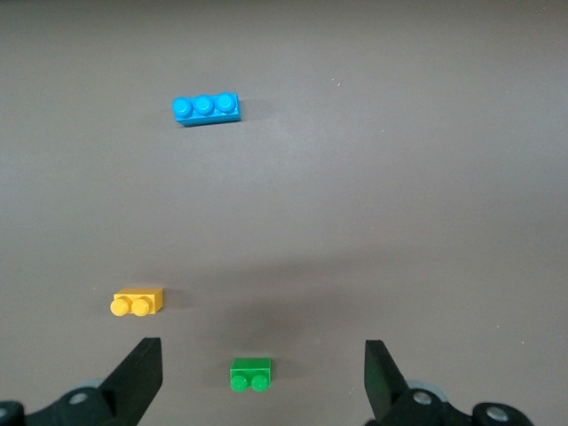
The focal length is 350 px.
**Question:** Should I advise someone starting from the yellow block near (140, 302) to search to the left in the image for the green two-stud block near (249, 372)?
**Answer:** no

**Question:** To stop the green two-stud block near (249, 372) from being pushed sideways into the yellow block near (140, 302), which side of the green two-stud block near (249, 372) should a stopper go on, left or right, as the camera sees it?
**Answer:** left

